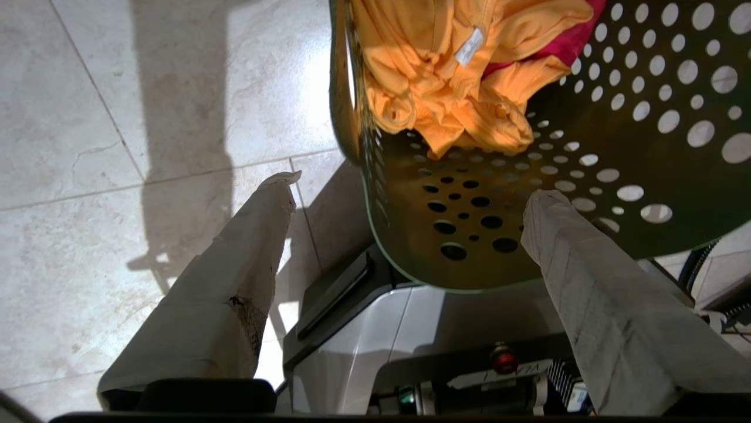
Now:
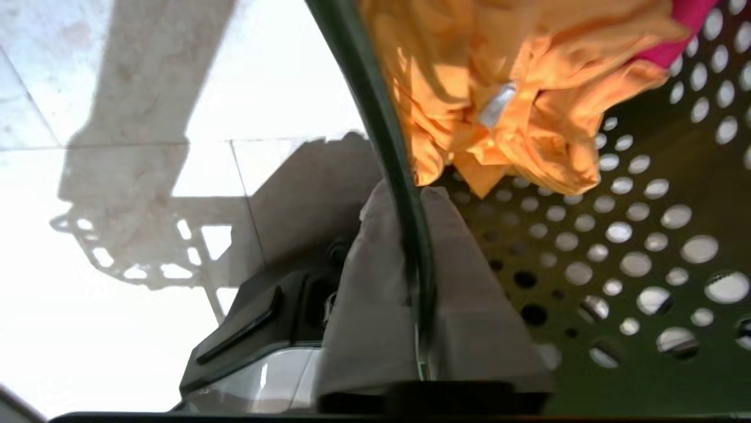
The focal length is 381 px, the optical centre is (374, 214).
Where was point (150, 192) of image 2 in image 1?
[219, 216]
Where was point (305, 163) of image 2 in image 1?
[355, 170]
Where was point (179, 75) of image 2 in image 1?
[247, 106]
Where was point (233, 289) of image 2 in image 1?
[294, 303]
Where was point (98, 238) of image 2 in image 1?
[172, 267]
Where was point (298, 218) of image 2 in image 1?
[350, 223]
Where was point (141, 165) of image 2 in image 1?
[213, 191]
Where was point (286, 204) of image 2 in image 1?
[338, 211]
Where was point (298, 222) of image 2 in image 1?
[350, 227]
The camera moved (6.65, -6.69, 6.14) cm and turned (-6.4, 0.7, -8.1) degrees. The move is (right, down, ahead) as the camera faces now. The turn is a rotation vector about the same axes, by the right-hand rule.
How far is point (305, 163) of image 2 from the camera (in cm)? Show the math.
In image 1: (355, 170)
Lens distortion: small
With the camera's turn undone = (355, 170) rotated by (6.4, -0.7, 8.1) degrees = (359, 124)
Disparity in x = 359 - 305 = 54 px
Pixels from centre = 359 - 374 = -15 px
Depth = (focal length * move right - pixels from centre * move ahead) / disparity = (381 * 6.65 - (-15) * 6.14) / 54 = (2533.65 - (-92.1)) / 54 = 2625.75 / 54 = 48.6 cm
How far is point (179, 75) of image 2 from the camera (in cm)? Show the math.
In image 1: (247, 106)
Lens distortion: small
With the camera's turn undone = (247, 106) rotated by (6.4, -0.7, 8.1) degrees = (257, 40)
Disparity in x = 257 - 179 = 78 px
Pixels from centre = 257 - 374 = -117 px
Depth = (focal length * move right - pixels from centre * move ahead) / disparity = (381 * 6.65 - (-117) * 6.14) / 78 = (2533.65 - (-718.38)) / 78 = 3252.03 / 78 = 41.7 cm
